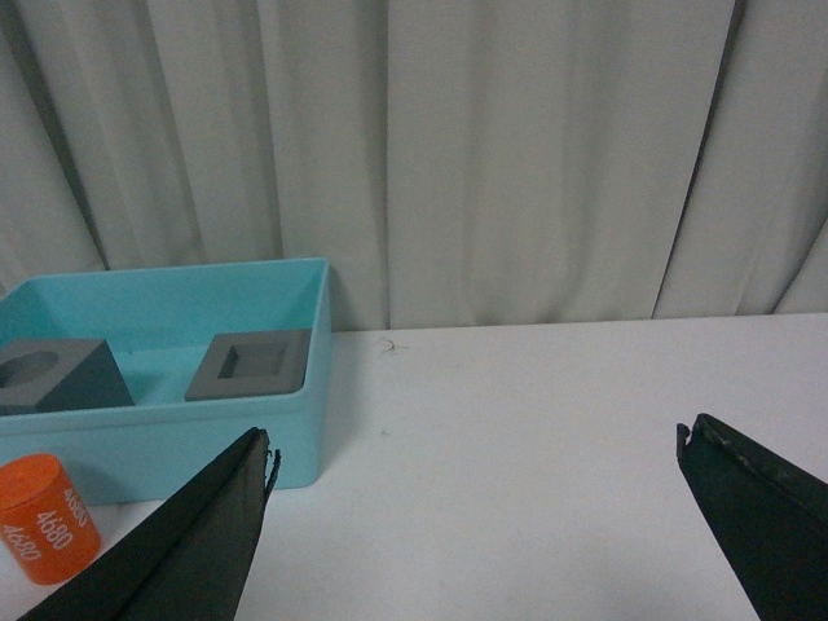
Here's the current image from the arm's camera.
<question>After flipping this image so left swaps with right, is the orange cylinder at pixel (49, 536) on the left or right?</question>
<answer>right</answer>
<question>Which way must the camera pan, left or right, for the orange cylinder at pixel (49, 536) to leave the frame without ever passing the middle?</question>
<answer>right</answer>
